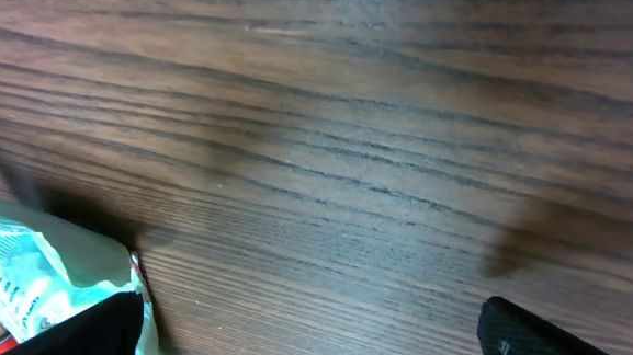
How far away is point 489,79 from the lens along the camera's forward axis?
7.3cm

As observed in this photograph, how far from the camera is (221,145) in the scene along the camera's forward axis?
10.1 cm

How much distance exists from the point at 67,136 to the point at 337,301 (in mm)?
108

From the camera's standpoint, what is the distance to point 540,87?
7.2cm

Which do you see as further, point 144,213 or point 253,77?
point 144,213

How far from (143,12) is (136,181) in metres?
0.057

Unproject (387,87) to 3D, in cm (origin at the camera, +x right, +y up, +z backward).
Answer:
(1.6, 2.0, -7.9)

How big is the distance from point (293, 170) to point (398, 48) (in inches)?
1.67

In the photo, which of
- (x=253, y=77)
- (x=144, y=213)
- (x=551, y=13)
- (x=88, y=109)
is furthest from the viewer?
(x=144, y=213)

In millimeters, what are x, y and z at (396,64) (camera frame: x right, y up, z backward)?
(17, 24, -76)

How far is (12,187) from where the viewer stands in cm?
14.3

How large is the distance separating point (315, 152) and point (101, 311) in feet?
0.205

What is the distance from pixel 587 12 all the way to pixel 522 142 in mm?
27

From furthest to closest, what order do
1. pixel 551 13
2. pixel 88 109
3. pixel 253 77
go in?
1. pixel 88 109
2. pixel 253 77
3. pixel 551 13

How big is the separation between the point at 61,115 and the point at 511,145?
5.09 inches

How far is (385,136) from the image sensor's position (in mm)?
86

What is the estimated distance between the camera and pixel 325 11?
2.91 inches

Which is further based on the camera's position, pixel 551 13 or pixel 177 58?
pixel 177 58

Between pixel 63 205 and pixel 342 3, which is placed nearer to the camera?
pixel 342 3

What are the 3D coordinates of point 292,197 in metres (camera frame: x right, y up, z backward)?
(-0.007, -0.006, -0.105)

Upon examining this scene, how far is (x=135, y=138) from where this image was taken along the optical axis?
109mm

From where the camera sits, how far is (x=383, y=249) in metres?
0.107

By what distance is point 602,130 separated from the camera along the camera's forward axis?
0.239 feet
